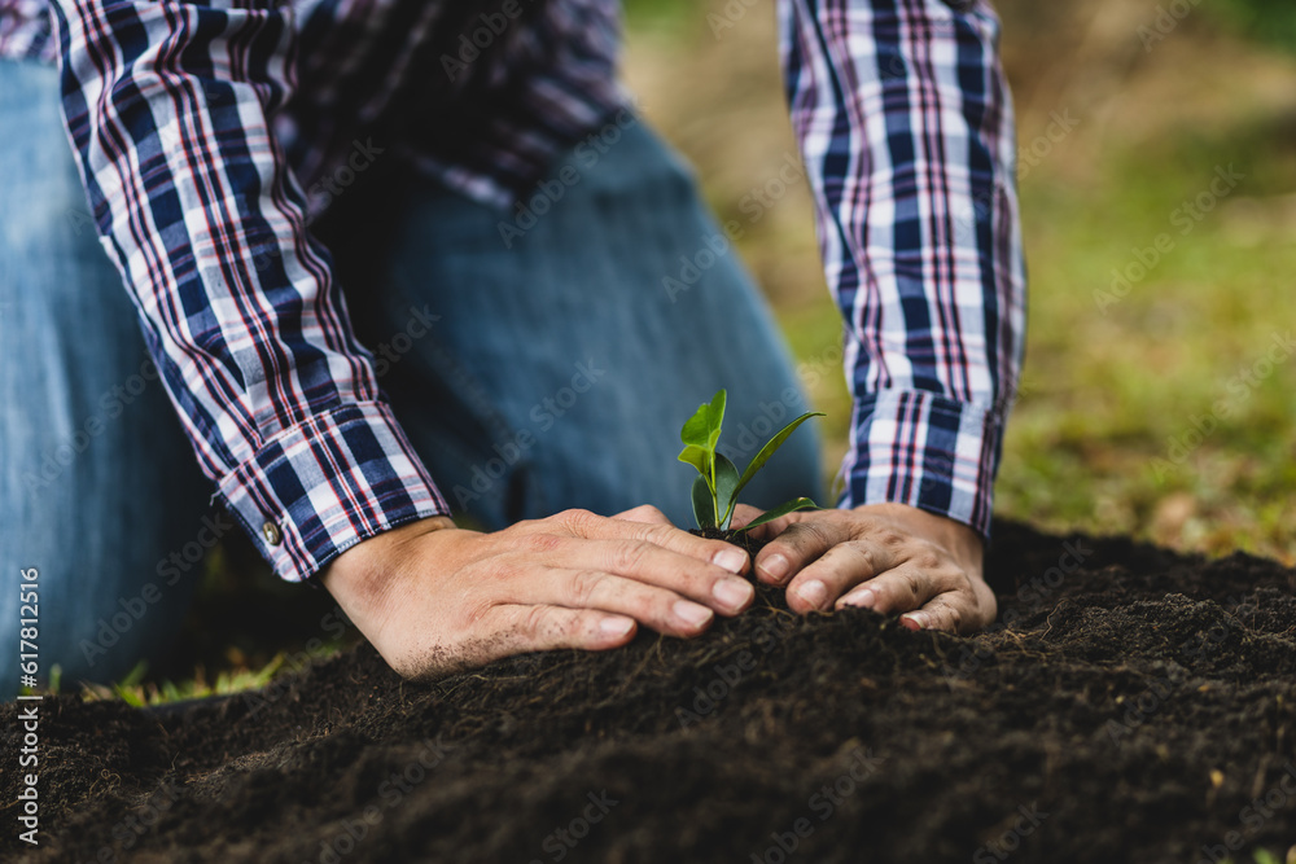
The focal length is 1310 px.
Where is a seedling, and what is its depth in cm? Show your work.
Location: (725, 472)
Edge pixels: (699, 407), (754, 526)
Apparent size = √((754 - 699)² + (526 - 407)²) = 131 px
Actual size ≈ 5.8 cm
Depth = focal length · actual size / apparent size = 1310 · 5.8 / 131 = 58.0 cm
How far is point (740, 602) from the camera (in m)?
0.527
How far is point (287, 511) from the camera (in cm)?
60.7
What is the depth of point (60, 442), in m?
0.791
